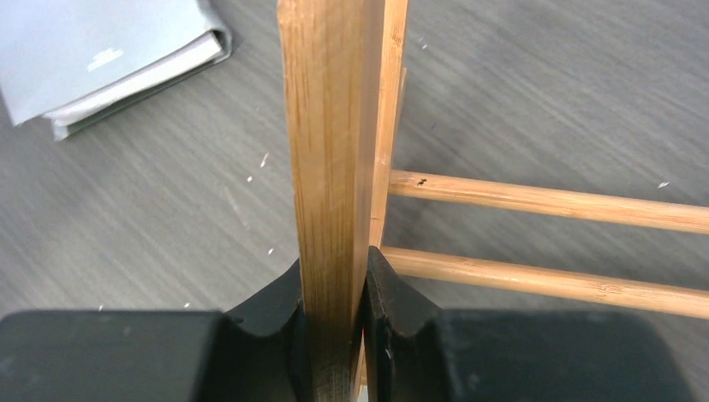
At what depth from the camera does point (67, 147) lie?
0.292 metres

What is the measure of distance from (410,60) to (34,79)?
26.9cm

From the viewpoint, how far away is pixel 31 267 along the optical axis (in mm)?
281

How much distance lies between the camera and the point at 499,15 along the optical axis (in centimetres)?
27.1

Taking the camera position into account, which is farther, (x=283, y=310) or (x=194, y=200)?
(x=194, y=200)

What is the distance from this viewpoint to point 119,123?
11.42 inches

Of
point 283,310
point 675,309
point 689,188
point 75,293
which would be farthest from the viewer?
point 75,293

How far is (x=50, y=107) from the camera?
0.255 m

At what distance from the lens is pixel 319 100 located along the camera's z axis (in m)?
0.061

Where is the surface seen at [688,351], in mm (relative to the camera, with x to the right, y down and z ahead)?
(208, 93, 230)

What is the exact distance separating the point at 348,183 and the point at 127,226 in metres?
0.273

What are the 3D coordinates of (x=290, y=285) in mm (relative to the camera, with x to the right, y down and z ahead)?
(-17, 22, 97)

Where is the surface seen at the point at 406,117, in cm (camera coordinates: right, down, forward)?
(3.7, -6.0, 26.8)

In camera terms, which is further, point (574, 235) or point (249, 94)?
point (249, 94)

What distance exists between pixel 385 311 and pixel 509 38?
0.848 ft

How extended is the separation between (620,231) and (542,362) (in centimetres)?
26.5

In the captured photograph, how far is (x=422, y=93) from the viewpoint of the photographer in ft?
0.884

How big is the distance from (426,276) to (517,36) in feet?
0.602

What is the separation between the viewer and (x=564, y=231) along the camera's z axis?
0.247 meters

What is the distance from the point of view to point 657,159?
0.247 meters

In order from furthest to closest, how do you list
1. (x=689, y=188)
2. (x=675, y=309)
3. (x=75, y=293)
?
(x=75, y=293) → (x=689, y=188) → (x=675, y=309)

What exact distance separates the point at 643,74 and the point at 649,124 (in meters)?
0.036
